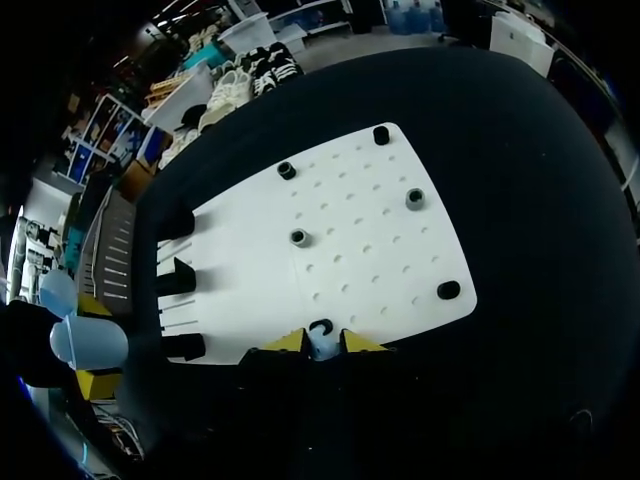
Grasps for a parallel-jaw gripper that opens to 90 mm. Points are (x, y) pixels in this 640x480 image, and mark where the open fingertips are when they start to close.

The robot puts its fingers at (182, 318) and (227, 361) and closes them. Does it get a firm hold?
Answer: No

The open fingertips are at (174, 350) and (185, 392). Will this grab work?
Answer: No

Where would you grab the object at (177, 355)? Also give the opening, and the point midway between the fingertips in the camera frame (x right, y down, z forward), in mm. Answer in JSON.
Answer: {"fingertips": [[184, 321], [192, 368]], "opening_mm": 46, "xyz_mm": [-129, 89, 155]}

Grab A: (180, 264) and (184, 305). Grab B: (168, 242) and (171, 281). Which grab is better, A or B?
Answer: A

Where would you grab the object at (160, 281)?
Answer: [[188, 312], [198, 245]]

